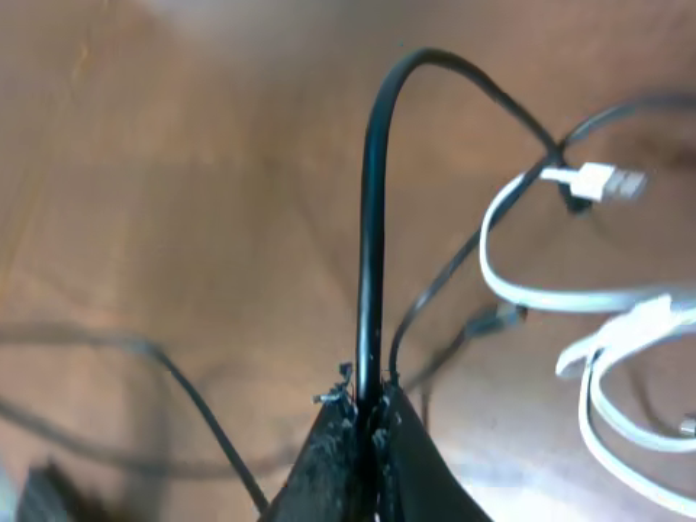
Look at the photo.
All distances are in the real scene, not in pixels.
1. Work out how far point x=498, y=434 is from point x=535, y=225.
~127 mm
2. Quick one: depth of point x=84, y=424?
541 mm.
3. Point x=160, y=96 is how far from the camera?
Depth: 627 mm.
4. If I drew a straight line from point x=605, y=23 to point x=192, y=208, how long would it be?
412 mm or so.
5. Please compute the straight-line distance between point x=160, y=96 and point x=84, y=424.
The distance is about 420 mm.
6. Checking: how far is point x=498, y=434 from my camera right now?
272 mm or so.
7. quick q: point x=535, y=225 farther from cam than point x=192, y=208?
No.
